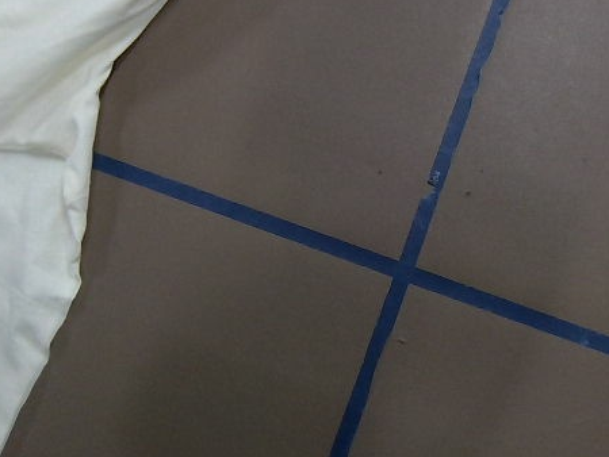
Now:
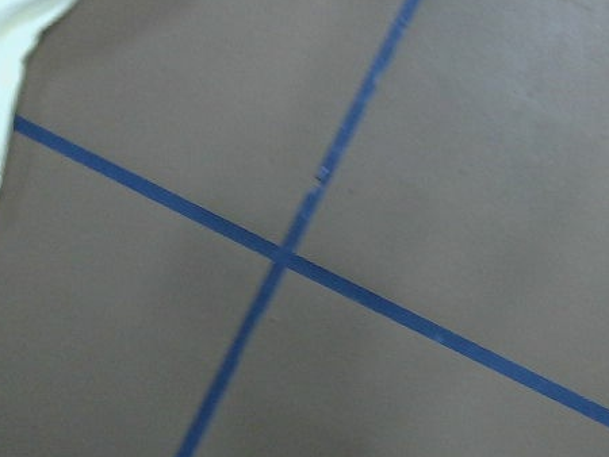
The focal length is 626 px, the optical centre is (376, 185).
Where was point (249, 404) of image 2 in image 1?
[389, 441]
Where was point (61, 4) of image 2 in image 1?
[136, 30]
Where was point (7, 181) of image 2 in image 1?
[92, 225]
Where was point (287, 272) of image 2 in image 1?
[410, 288]
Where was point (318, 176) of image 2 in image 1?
[430, 181]
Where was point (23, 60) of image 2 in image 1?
[98, 93]
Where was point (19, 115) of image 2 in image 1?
[98, 153]
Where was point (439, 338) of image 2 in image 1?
[588, 344]
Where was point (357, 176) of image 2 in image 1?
[472, 176]
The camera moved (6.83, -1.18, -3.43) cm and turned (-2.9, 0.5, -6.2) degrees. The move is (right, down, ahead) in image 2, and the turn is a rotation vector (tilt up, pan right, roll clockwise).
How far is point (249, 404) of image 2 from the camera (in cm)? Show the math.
Same point in image 1: (389, 441)
Lens distortion: small
Without the rotation = (389, 441) rotated by (2.9, -0.5, 6.2) degrees = (358, 404)
Parallax in x = 358 − 249 = 109 px
Pixels from centre = 358 − 376 = -18 px
Depth = (focal length × move right − pixels from centre × move ahead) ÷ parallax = (626 × 6.83 − (-18) × (-3.43)) ÷ 109 = (4275.58 − 61.74) ÷ 109 = 4213.84 ÷ 109 = 38.7 cm
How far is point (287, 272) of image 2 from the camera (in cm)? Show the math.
Same point in image 1: (410, 288)
Lens distortion: small
Without the rotation = (410, 288) rotated by (2.9, -0.5, 6.2) degrees = (395, 258)
Parallax in x = 395 − 287 = 108 px
Pixels from centre = 395 − 376 = 19 px
Depth = (focal length × move right − pixels from centre × move ahead) ÷ parallax = (626 × 6.83 − 19 × (-3.43)) ÷ 108 = (4275.58 − (-65.17)) ÷ 108 = 4340.75 ÷ 108 = 40.2 cm
